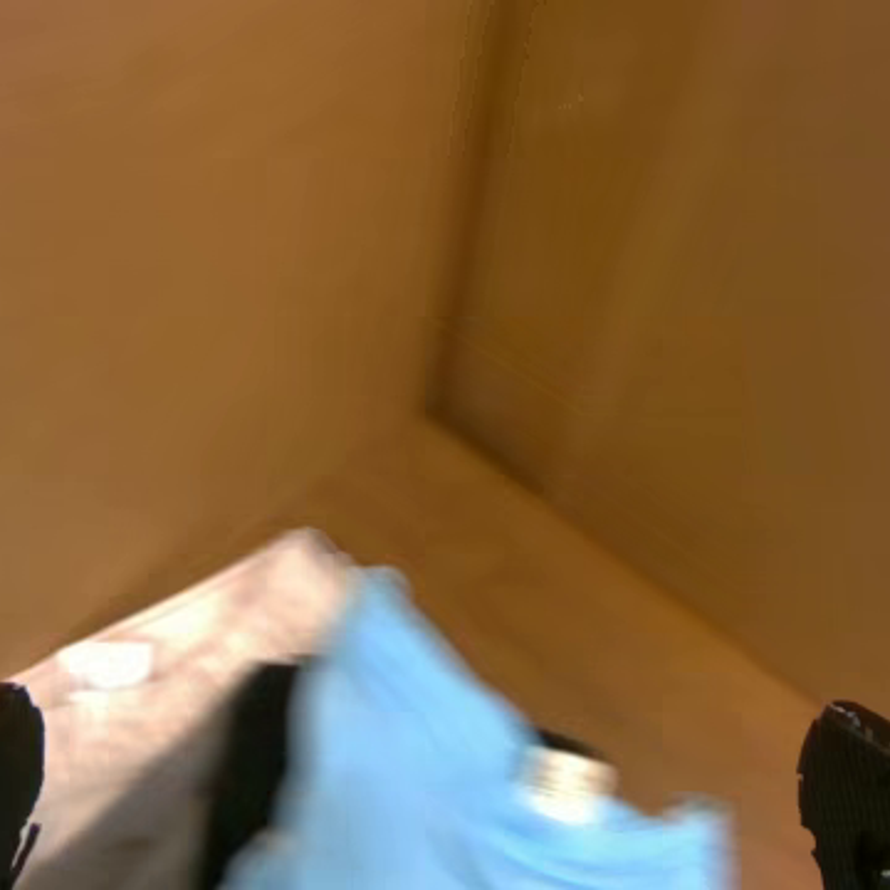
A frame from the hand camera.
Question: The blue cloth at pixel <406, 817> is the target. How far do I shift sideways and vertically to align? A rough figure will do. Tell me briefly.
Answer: The offset is 1 centimetre to the left and 13 centimetres down.

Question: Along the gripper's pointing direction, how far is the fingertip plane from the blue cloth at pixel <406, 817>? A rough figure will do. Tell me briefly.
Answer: Around 9 centimetres forward.

